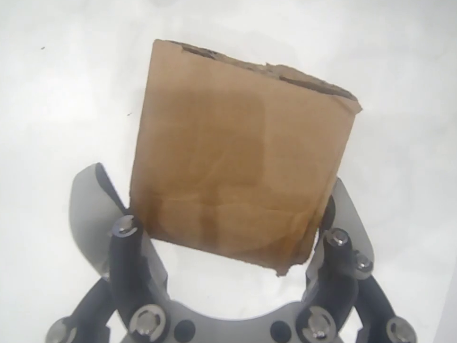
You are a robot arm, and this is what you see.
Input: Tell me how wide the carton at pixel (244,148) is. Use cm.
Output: Approximately 8.1 cm.
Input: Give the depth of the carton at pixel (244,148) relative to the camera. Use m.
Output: Close to 0.088 m.
